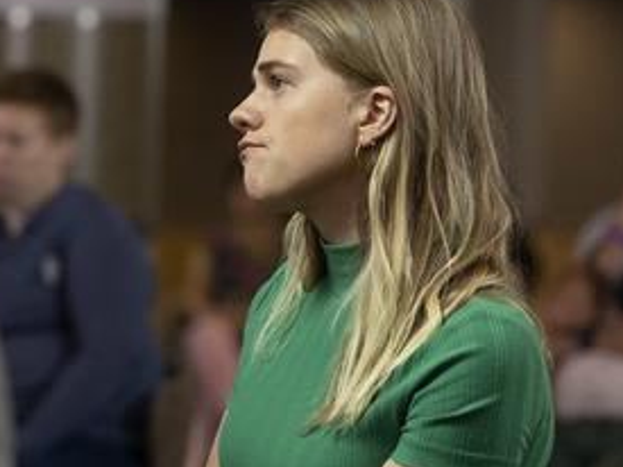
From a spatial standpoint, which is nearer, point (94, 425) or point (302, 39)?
point (302, 39)

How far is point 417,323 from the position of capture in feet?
8.68

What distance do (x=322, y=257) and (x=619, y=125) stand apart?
1385 centimetres

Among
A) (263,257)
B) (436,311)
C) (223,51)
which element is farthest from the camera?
(223,51)

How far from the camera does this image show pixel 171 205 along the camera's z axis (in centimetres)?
1648

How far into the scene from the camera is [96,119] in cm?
711

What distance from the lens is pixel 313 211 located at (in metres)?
2.81

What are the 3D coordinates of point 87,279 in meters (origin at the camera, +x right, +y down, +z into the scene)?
(-0.43, 0.09, 5.01)

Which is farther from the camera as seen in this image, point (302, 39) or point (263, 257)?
point (263, 257)

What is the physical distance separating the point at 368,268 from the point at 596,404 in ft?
9.55

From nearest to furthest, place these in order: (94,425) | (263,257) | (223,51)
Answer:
(94,425), (263,257), (223,51)

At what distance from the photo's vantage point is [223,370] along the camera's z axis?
23.4 ft

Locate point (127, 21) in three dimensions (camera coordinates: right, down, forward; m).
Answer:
(-0.50, -0.57, 7.02)

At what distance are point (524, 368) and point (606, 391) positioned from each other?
2981mm

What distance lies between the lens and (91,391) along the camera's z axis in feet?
16.2

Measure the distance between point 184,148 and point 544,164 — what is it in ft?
7.45

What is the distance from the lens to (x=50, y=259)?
199 inches

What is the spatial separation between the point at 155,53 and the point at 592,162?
31.5 ft

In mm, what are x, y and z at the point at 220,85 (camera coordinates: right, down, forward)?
(-574, -942, 16480)

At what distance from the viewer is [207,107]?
16431mm

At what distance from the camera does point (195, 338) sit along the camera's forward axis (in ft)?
24.3

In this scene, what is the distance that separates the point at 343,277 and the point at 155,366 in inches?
91.3

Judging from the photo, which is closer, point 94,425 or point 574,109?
point 94,425
